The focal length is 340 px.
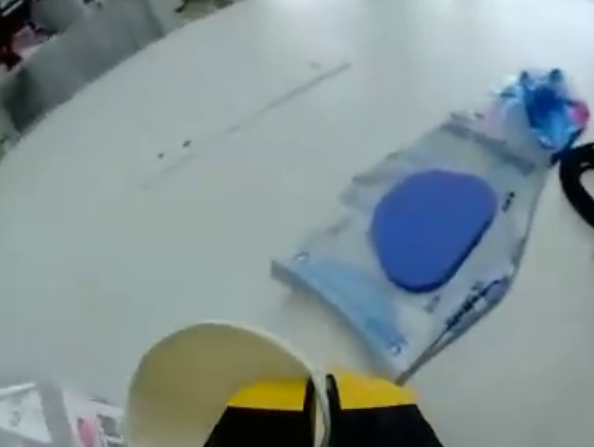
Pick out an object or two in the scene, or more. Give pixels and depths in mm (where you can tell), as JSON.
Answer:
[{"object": "paper cup", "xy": [223, 385], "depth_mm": 108}, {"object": "plastic bottle", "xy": [40, 431]}, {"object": "table", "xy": [246, 126], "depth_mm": 364}]

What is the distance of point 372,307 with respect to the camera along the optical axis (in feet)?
0.64

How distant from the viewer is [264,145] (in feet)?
1.10

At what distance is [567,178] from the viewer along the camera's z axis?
21.6cm

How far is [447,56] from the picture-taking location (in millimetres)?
379

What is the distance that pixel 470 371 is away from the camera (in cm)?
16.6

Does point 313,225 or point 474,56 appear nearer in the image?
point 313,225

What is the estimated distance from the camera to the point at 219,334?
0.356ft

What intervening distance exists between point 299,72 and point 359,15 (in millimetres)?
239

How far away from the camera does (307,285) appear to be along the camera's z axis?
0.20m

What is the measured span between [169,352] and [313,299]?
0.13 m

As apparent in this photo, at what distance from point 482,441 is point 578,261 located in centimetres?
14.7

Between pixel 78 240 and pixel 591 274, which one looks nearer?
pixel 591 274

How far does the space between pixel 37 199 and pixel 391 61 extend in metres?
0.56

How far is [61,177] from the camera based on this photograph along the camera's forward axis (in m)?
0.43

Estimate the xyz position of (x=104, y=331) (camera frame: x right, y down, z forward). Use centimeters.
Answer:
(-16.5, 9.0, 24.2)

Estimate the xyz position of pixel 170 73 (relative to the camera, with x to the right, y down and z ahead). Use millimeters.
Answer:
(-234, -274, 546)

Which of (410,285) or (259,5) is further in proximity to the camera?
(259,5)
